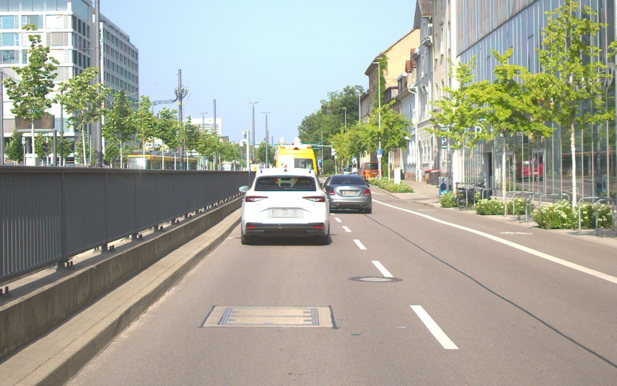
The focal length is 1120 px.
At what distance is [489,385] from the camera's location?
8.03 m

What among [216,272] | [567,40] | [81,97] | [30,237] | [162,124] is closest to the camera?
[30,237]

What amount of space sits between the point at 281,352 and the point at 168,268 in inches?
245

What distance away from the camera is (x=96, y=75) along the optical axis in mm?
49966

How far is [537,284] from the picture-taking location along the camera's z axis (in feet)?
50.1

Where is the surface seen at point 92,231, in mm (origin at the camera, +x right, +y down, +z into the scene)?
(-2330, 415, 12106)

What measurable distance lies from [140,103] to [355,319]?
166 feet

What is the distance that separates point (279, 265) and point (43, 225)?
806 centimetres

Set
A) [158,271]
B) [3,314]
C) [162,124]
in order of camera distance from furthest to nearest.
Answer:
[162,124], [158,271], [3,314]

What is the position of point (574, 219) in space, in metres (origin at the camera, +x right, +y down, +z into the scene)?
(7.03, 0.69, 29.74)

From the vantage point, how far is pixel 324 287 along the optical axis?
14314 millimetres

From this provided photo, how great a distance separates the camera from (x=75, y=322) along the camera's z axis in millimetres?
9935

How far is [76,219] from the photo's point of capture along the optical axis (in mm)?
11257

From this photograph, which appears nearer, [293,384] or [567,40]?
[293,384]

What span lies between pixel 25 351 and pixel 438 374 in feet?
10.1

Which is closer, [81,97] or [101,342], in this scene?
[101,342]

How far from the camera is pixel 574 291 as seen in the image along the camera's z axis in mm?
14379

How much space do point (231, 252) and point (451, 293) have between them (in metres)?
6.93

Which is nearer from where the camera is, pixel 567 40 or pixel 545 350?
pixel 545 350

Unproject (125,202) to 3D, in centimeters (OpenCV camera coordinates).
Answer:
(-232, 12, 1429)

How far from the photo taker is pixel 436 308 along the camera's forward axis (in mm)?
12364

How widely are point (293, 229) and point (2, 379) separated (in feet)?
49.1

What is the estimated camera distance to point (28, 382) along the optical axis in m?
7.28
